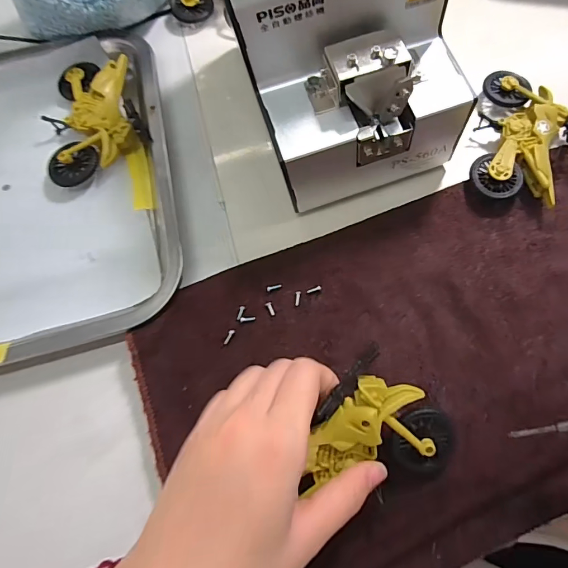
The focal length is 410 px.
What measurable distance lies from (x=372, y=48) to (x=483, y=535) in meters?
0.284

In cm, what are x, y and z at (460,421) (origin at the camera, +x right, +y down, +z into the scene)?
(11.0, 8.3, 25.3)

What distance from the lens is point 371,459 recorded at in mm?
236

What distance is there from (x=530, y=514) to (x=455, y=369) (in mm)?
88

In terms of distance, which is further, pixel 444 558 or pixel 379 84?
pixel 444 558

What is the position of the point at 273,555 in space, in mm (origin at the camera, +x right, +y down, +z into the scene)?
(-2, 113, 192)

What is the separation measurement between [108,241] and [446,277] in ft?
0.818

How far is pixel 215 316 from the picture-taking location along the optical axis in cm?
29.2

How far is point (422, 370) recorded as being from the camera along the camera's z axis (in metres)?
0.265

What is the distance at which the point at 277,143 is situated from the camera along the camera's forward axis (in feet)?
0.770

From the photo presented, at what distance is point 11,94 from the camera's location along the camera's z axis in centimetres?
36.5

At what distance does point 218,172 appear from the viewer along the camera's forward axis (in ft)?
1.073

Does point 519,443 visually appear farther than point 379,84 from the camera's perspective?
Yes

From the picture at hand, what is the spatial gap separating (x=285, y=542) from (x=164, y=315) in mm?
157

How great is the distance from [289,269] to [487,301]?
0.138 meters

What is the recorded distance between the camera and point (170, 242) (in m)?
0.300

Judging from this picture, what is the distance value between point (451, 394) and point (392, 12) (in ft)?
0.780

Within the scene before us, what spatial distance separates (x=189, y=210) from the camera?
0.320 meters

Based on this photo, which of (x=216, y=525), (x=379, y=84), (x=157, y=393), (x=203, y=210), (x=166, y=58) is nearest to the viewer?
(x=216, y=525)

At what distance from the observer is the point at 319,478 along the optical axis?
0.244m

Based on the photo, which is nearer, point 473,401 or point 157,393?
point 473,401

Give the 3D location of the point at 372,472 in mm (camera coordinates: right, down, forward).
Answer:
(49, 99, 229)

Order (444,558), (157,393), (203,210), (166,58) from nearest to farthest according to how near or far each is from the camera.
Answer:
1. (444,558)
2. (157,393)
3. (203,210)
4. (166,58)
